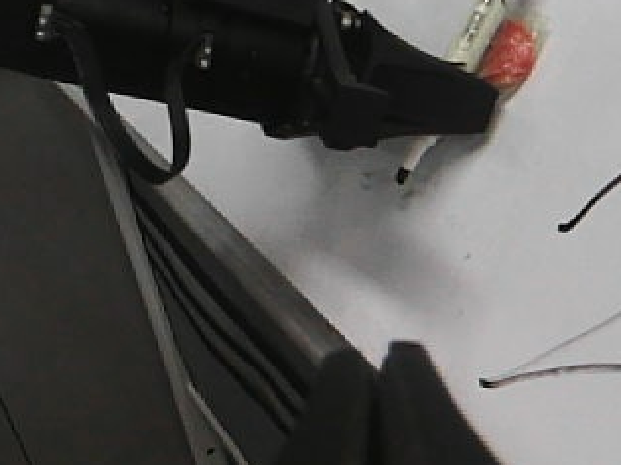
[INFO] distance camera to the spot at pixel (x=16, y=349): 42.6 in
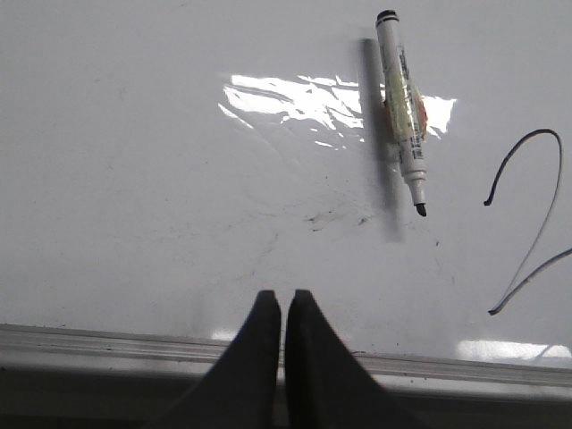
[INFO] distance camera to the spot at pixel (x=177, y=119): 9.9 in
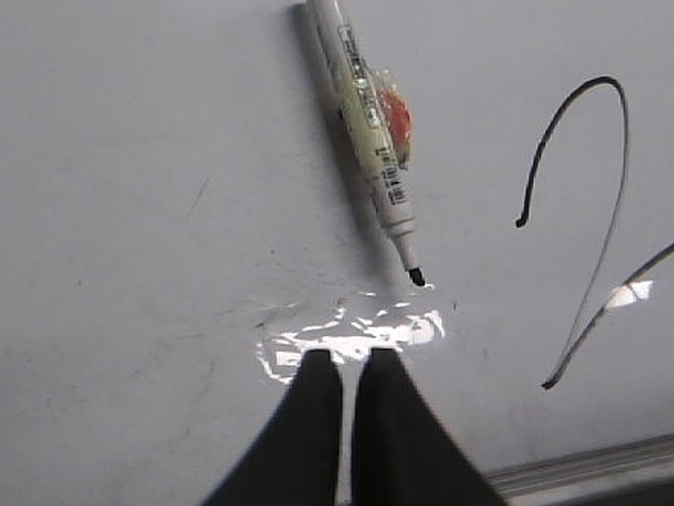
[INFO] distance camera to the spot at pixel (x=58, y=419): 10.9 in
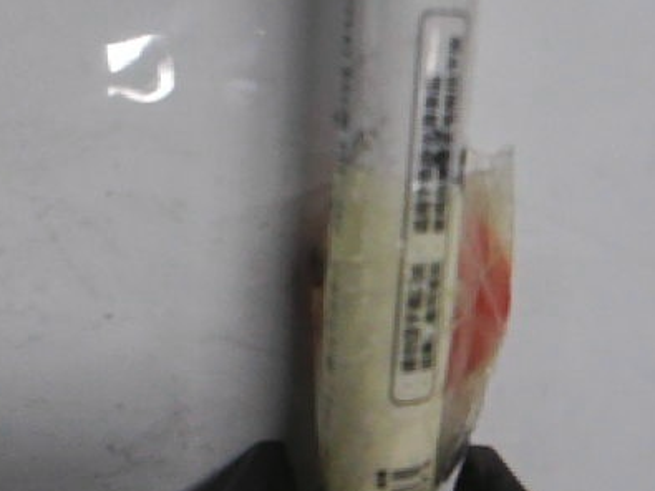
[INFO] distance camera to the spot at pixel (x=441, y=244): 3.4 in
